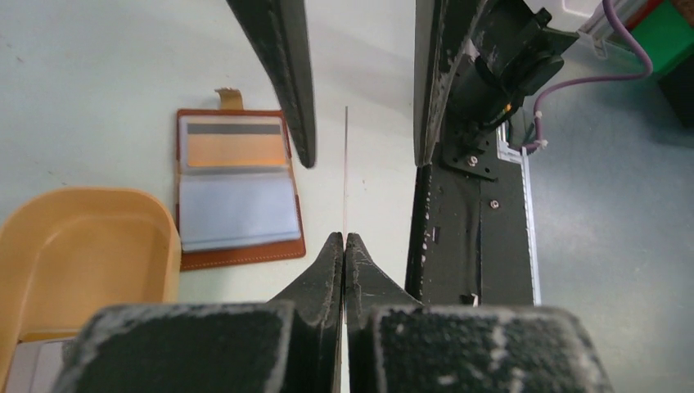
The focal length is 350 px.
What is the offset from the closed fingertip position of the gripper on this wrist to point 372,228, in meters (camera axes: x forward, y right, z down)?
(0.189, 0.025, 0.012)

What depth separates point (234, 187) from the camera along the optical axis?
0.309 meters

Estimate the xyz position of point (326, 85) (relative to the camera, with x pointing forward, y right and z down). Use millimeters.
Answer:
(405, -26, -130)

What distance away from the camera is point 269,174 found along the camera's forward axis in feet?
1.067

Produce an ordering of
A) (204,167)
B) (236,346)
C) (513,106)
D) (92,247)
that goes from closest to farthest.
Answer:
(236,346) < (92,247) < (204,167) < (513,106)

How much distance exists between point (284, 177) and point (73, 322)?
0.189 meters

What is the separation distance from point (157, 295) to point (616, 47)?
0.804 meters

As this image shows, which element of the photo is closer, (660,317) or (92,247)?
(92,247)

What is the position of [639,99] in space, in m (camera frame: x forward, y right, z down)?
(0.569, 0.476, -0.161)

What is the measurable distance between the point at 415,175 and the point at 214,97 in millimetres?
225

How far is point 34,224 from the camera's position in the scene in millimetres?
242

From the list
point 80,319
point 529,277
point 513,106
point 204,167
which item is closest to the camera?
point 80,319

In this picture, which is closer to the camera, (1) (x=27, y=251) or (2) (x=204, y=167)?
(1) (x=27, y=251)

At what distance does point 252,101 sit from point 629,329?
45.6 centimetres

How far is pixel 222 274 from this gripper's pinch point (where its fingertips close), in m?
0.173

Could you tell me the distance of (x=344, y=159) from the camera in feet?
1.200

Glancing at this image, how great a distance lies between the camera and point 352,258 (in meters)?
0.109

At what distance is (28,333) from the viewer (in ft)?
0.753

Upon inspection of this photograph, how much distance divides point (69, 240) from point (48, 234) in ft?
0.045

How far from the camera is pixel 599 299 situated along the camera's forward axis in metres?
0.366

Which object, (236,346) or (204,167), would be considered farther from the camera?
(204,167)

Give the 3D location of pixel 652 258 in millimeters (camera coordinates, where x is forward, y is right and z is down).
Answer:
(414, 361, 72)

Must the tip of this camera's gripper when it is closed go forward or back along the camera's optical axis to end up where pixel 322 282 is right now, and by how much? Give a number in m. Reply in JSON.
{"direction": "back", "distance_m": 0.060}

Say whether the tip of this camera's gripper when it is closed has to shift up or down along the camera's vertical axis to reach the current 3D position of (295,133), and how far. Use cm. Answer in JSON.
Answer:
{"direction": "up", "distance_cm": 4.1}

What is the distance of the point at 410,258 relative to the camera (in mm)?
337

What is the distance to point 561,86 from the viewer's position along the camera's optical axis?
20.59 inches

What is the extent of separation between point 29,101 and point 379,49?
371 millimetres
